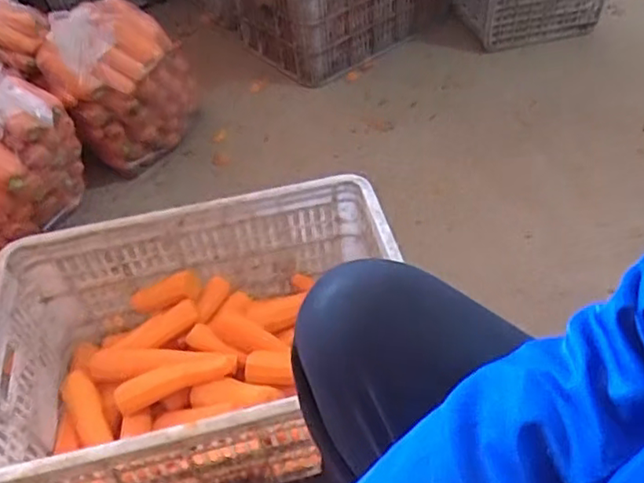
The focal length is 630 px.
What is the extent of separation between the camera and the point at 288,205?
36.93 inches

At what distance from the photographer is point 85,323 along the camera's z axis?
1058 mm

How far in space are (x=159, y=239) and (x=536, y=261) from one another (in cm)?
72.4

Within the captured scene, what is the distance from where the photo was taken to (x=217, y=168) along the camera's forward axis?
1490 mm

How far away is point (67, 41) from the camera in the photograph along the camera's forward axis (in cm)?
126.2

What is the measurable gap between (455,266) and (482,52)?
75.0 cm

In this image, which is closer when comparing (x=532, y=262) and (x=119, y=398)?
(x=119, y=398)

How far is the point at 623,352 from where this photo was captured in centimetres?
32.9

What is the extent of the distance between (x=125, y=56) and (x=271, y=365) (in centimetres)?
76.1

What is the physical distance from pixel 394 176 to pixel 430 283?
0.78 m

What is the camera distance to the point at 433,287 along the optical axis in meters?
0.48

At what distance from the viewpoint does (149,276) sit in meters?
1.01

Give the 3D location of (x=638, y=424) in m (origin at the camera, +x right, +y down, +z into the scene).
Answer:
(0.161, 0.093, 0.313)

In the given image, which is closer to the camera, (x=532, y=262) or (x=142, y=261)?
(x=142, y=261)

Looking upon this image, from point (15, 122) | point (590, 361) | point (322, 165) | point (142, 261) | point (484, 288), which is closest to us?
point (590, 361)

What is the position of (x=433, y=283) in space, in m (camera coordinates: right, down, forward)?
(0.087, 0.033, 0.483)

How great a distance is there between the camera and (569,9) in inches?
64.71

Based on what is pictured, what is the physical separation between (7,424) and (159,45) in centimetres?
83.3

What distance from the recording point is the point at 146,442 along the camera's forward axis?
666 mm

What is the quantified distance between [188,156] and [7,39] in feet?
1.52

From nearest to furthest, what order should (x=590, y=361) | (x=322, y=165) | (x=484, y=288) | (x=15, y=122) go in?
(x=590, y=361)
(x=15, y=122)
(x=484, y=288)
(x=322, y=165)

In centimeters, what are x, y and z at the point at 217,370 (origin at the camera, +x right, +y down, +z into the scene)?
(-14.8, 18.3, 90.0)

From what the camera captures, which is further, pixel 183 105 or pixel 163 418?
pixel 183 105
